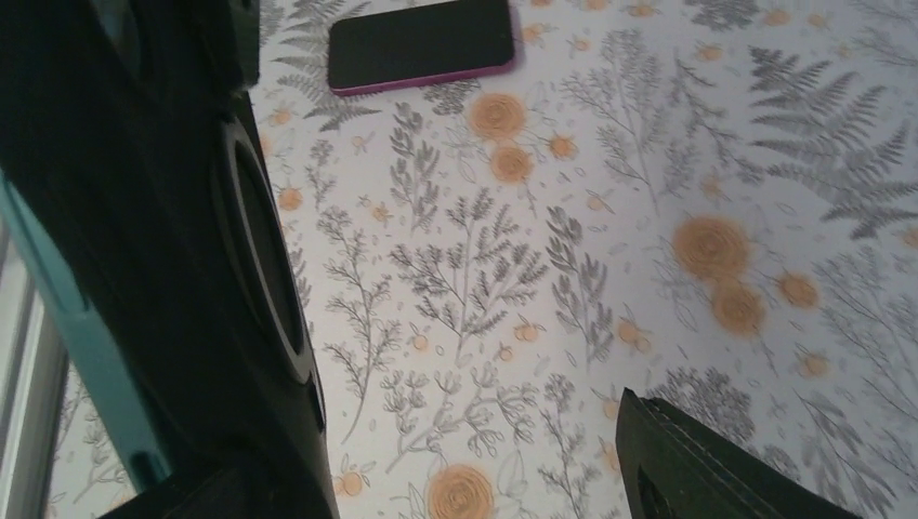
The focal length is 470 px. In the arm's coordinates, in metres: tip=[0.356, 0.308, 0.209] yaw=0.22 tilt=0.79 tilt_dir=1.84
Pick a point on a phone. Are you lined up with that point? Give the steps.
Phone: at (422, 45)
Going straight down, the gripper lands at: (491, 429)
Offset right in the picture ~ -0.046 m
Offset up in the picture ~ 0.280 m
Picture right, in the arm's axes = (cos(yaw), sin(yaw)) = (cos(0.22), sin(0.22)) = (0.976, 0.218)
Picture up, in the arm's axes = (-sin(yaw), cos(yaw)) = (-0.218, 0.976)
Move = offset right * picture right + offset up * picture up = -0.046 * (0.976, 0.218) + 0.280 * (-0.218, 0.976) = (-0.106, 0.263) m
New position = tip + move = (0.356, 0.308) + (-0.106, 0.263) = (0.250, 0.571) m
Distance to move = sqrt((-0.106)**2 + 0.263**2) = 0.284 m
Lined up (within 0.02 m)? 0.284 >= 0.02, so no
